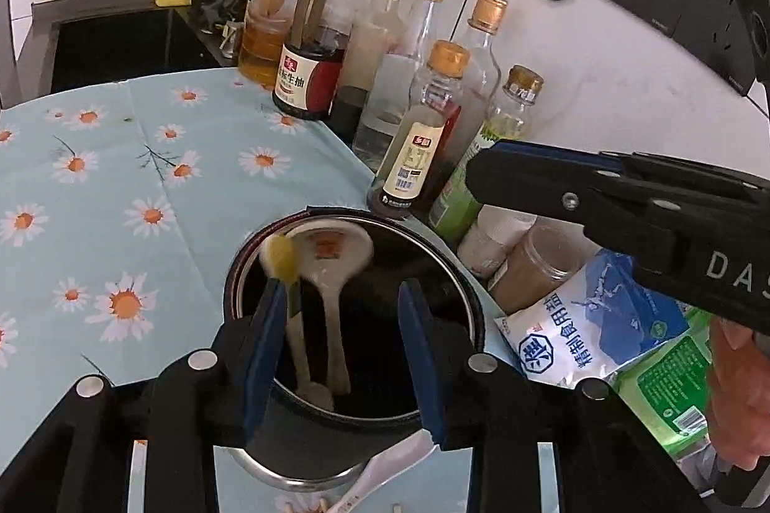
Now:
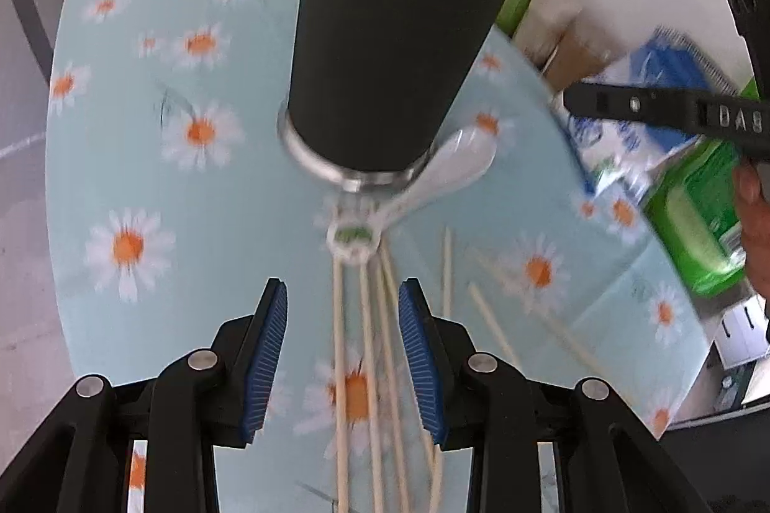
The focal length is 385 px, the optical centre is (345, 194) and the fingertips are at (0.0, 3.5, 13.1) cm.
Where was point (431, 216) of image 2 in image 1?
[381, 500]
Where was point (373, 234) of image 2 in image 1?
out of view
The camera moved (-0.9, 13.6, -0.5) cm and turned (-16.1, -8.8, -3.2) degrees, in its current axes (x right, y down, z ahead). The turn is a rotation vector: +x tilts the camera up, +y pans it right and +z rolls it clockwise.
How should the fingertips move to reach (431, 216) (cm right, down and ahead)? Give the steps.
In image 1: (381, 500)
Lens distortion: too large to triangulate
Estimated depth ≈ 25.6 cm
Right of the camera = (x − centre x) × depth ÷ focal length = (431 − 345) × 25.6 ÷ 385 = 5.7 cm
Down from the camera = (y − centre y) × depth ÷ focal length = (216 − 194) × 25.6 ÷ 385 = 1.5 cm
Offset = (right, down, depth) − fingertips = (5.7, 1.5, 25.6) − (0.0, 3.5, 13.1) = (5.7, -2.0, 12.5) cm
Would the fingertips close on that exact spot? no
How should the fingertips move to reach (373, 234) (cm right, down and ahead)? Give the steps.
In image 1: out of view, so can't triangulate
Estimated depth ≈ 23.7 cm
Right of the camera = (x − centre x) × depth ÷ focal length = (373 − 345) × 23.7 ÷ 385 = 1.7 cm
Down from the camera = (y − centre y) × depth ÷ focal length = (234 − 194) × 23.7 ÷ 385 = 2.5 cm
Offset = (right, down, depth) − fingertips = (1.7, 2.5, 23.7) − (0.0, 3.5, 13.1) = (1.7, -1.0, 10.6) cm
Would the fingertips close on that exact spot? no
